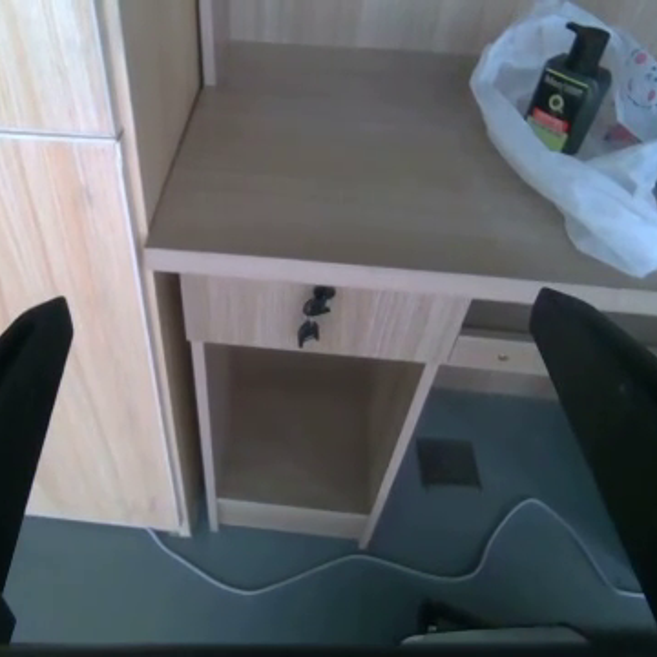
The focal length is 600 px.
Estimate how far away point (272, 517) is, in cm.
104.1
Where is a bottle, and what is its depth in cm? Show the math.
Pixel: (573, 81)
Opposite edges: (543, 73), (601, 100)
Apparent span = sqrt((601 - 543)^2 + (100 - 73)^2) = 64 px
Real span: about 6.4 cm
Distance from the camera = focal length * real span / apparent span = 600 * 6.4 / 64 = 60.0 cm
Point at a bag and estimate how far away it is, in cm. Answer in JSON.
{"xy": [634, 192], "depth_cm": 52.6}
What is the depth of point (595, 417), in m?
0.108
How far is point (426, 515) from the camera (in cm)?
109.5
